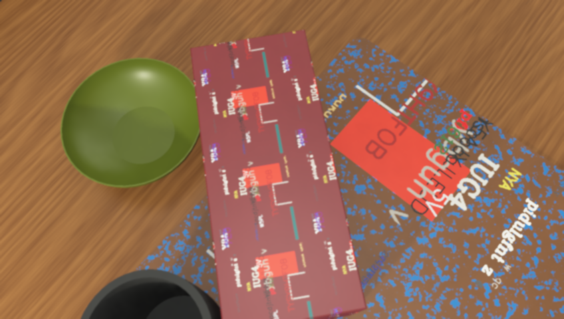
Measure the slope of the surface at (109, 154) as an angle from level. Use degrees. 31
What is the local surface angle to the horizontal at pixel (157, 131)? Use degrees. 0
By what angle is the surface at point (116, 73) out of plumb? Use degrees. 30
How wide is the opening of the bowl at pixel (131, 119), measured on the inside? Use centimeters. 11
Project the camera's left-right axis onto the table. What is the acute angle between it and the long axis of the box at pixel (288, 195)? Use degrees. 80
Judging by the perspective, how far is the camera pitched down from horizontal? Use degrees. 69
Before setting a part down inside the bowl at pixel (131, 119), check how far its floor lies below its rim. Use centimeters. 3
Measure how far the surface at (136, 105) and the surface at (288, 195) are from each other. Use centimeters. 19
